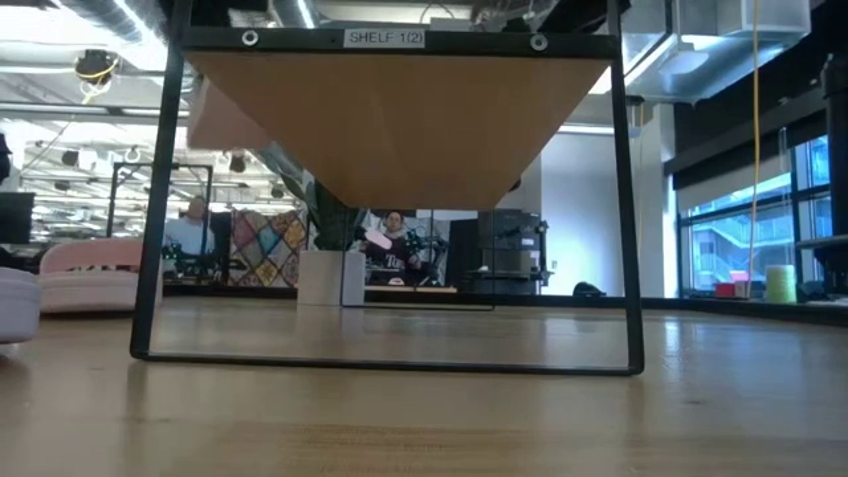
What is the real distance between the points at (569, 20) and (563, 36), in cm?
5.7
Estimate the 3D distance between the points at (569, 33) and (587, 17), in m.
0.062
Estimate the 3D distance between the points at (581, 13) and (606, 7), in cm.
2.2
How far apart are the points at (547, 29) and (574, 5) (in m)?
0.030
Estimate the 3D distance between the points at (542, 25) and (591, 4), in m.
0.046
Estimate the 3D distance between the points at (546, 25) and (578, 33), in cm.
6.7
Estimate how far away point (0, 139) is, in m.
0.406
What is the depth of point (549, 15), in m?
0.418
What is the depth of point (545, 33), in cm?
42.5
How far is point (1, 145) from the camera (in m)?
0.405
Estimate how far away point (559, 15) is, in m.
0.415
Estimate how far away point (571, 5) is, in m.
0.411
